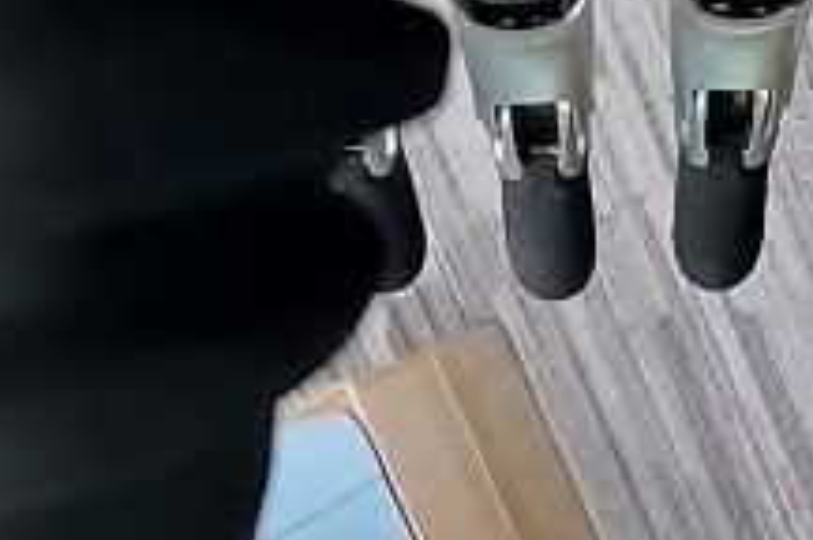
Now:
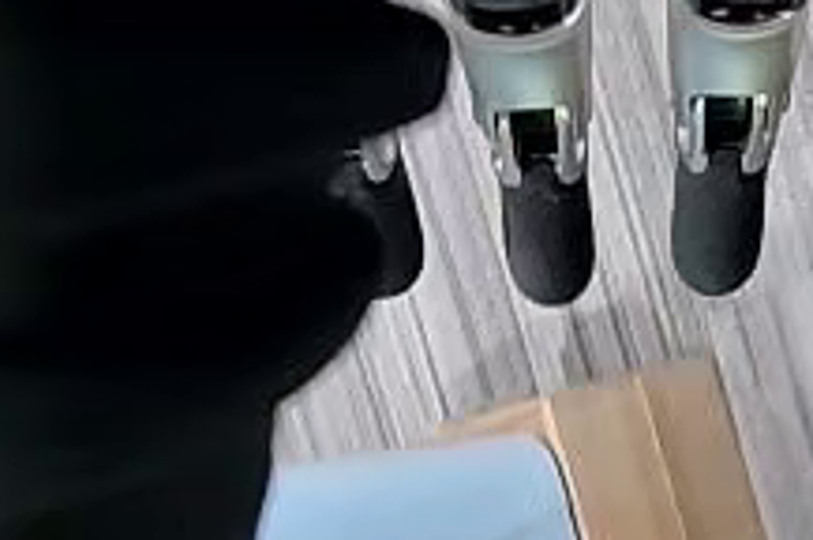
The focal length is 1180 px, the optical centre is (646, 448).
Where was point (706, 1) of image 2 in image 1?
on the gripper
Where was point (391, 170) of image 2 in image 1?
on the gripper
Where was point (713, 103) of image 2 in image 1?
on the gripper
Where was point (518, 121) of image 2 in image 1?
on the gripper
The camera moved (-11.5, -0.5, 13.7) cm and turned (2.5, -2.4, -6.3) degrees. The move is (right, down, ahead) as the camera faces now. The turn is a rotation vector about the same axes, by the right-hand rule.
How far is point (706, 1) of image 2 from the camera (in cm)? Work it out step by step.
Same point in image 1: it moves with the camera, so can't triangulate
Depth ≈ 13.0 cm
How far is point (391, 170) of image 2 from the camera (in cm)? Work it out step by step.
Same point in image 1: it moves with the camera, so can't triangulate
Depth ≈ 13.2 cm
